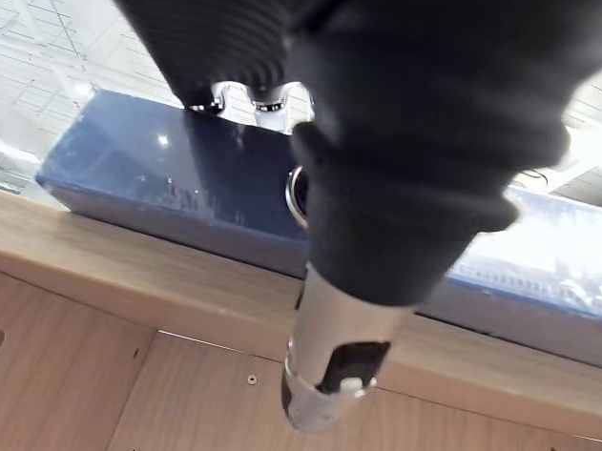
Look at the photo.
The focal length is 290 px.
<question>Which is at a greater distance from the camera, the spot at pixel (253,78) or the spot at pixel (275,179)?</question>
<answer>Given the spot at pixel (253,78) and the spot at pixel (275,179), the farther one from the lens is the spot at pixel (275,179).</answer>
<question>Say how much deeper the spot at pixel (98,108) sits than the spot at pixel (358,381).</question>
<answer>How much farther the spot at pixel (98,108) is than the spot at pixel (358,381) from the camera: 0.034m.</answer>
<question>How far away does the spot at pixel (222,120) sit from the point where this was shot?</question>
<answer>The image puts the spot at pixel (222,120) at a depth of 0.110m.</answer>
